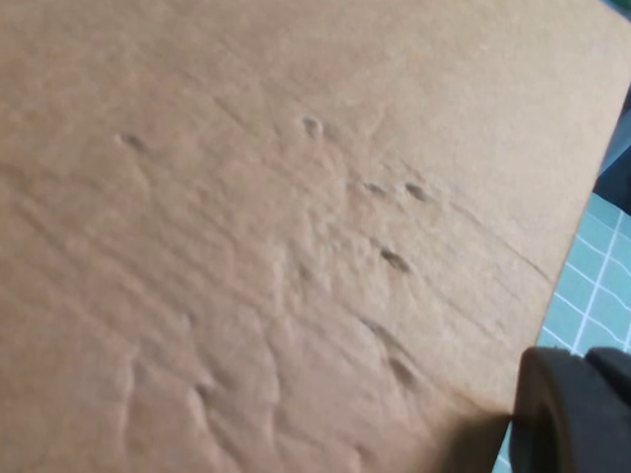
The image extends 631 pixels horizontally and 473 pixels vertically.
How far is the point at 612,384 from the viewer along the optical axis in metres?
0.103

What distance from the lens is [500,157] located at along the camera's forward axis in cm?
14.6

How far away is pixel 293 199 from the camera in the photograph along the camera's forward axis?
118mm

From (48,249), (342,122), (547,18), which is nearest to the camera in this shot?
(48,249)

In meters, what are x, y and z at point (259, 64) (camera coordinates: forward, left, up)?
(0.133, 0.010, 0.030)

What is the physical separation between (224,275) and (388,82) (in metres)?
0.060

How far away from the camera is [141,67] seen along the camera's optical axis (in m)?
0.120

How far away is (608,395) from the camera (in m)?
0.099

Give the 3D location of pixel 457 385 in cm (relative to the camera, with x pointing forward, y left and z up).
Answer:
(11.2, -2.1, -2.2)

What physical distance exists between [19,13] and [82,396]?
6.1cm

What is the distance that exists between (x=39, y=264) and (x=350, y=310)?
4.3 centimetres

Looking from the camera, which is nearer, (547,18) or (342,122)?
(342,122)

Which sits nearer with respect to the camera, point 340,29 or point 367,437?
point 367,437

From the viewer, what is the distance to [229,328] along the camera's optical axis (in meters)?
0.101

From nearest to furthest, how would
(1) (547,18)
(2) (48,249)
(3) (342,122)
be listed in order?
(2) (48,249) < (3) (342,122) < (1) (547,18)

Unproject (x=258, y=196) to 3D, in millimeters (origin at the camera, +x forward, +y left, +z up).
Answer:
(115, 9, 6)

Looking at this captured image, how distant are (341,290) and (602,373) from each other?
3.7cm

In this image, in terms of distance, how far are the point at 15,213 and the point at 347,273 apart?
47mm

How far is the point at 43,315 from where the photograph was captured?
91mm

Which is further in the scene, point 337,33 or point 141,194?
point 337,33

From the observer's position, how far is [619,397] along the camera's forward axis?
0.100 meters

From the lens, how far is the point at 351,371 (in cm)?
10.6
